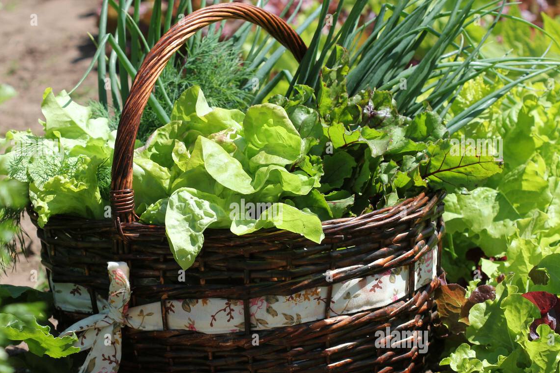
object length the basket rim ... 382 mm
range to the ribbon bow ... 941 mm
